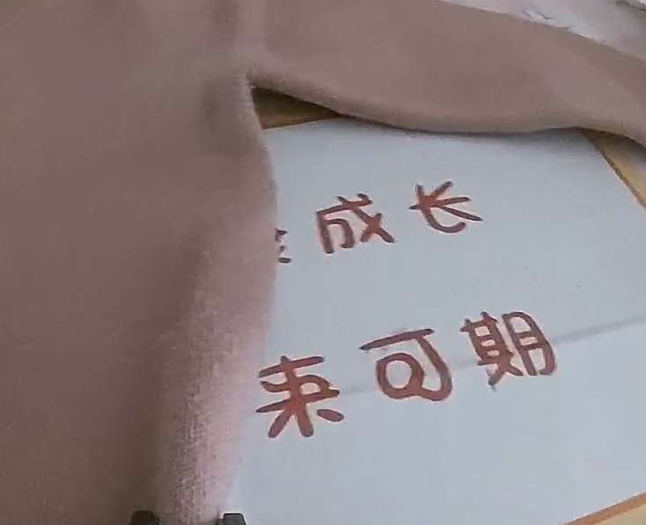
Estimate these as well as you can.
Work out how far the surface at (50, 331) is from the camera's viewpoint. Approximately 17cm
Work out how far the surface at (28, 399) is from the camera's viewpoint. Approximately 16cm
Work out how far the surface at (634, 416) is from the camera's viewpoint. Approximately 19cm
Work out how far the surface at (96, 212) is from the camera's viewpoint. Approximately 20cm
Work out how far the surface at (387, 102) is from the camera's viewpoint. Approximately 28cm
